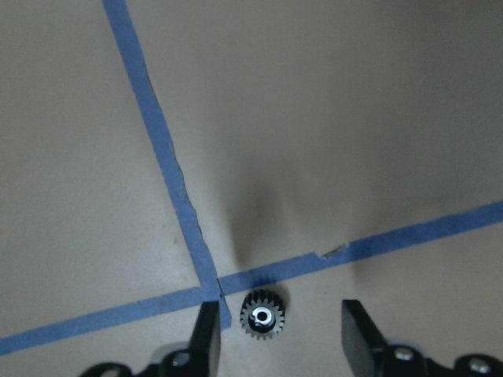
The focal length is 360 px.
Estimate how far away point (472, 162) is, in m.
0.164
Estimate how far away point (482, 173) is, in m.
0.165
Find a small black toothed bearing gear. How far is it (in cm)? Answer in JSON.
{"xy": [262, 309], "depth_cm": 17.6}
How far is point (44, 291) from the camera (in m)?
0.190
